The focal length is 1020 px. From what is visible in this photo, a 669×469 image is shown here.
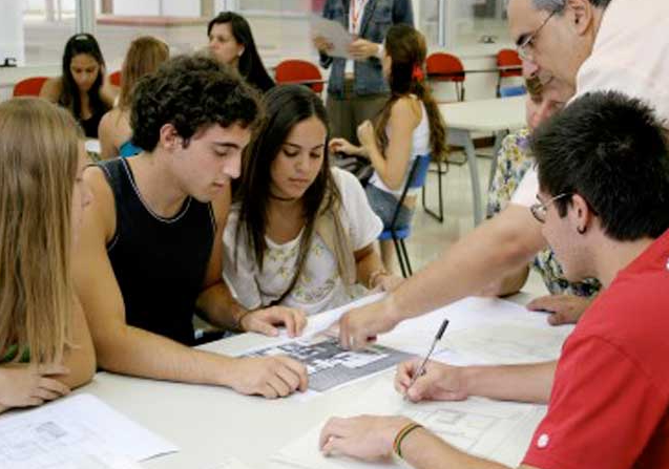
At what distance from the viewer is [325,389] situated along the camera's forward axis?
191 centimetres

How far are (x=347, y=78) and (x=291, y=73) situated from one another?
1.70 metres

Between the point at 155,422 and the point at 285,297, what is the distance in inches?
37.4

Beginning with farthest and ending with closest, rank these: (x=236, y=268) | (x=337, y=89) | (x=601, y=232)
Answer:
(x=337, y=89) → (x=236, y=268) → (x=601, y=232)

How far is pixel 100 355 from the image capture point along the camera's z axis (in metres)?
2.00

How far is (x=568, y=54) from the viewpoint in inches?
84.9

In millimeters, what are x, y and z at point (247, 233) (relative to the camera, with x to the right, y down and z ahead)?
(-224, -3, 2626)

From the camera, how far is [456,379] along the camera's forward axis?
1.86 metres

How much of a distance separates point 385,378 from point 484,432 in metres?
0.30

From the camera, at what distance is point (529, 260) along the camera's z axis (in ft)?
7.14

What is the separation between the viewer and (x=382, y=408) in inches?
71.4

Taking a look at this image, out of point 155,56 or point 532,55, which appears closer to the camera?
point 532,55

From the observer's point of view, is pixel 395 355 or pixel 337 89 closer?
pixel 395 355

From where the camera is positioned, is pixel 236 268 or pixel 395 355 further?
pixel 236 268

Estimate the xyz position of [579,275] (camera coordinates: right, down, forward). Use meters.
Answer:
(0.38, 0.06, 1.60)

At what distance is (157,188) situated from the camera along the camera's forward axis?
7.53 ft

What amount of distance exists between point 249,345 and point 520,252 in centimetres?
61

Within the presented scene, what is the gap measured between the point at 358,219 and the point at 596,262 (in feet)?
4.34

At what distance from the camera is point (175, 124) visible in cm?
227

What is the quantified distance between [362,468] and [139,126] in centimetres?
109

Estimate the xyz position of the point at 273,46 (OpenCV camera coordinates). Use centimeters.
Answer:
(-49, -152, 829)

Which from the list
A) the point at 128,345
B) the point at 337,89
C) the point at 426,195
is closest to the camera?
the point at 128,345

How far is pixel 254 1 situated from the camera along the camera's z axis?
8.30 m
